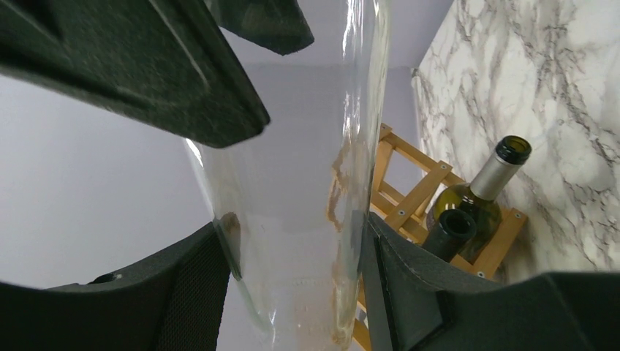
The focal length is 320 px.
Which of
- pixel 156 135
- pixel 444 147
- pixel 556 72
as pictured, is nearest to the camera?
pixel 556 72

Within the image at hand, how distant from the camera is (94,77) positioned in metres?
0.059

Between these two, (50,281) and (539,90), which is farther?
(50,281)

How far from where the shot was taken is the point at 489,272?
334mm

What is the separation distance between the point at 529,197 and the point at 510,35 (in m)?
0.220

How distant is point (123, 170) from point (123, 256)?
0.190m

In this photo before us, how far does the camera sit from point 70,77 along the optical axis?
58 mm

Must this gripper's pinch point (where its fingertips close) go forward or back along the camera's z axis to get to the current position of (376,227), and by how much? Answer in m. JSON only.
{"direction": "back", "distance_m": 0.030}

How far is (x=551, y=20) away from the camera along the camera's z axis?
0.351 metres

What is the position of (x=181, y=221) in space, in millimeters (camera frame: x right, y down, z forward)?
(-282, 90, 678)

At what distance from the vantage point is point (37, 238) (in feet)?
2.107

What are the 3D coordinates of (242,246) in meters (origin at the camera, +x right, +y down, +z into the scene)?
(-0.027, 0.025, 0.119)

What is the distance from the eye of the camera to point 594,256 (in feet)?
0.961

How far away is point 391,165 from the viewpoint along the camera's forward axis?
0.749m

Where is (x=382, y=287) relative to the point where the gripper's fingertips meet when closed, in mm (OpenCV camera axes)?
(28, 14, -54)

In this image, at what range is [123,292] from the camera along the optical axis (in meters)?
0.060

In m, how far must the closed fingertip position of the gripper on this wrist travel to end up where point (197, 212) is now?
0.592

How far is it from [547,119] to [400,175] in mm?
397

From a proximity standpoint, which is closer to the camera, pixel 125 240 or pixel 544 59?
pixel 544 59

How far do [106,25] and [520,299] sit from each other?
0.248 feet

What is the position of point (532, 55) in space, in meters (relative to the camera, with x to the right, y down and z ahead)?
(0.266, -0.151, 0.380)

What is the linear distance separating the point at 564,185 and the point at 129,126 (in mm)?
815

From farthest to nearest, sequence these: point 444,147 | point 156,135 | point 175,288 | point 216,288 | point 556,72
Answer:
point 156,135
point 444,147
point 556,72
point 216,288
point 175,288

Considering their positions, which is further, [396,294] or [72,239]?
[72,239]

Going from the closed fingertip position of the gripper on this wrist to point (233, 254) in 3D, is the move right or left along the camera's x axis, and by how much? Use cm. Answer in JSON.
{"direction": "left", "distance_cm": 2.3}

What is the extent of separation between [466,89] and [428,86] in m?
0.179

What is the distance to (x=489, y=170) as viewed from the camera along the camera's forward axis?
0.312 meters
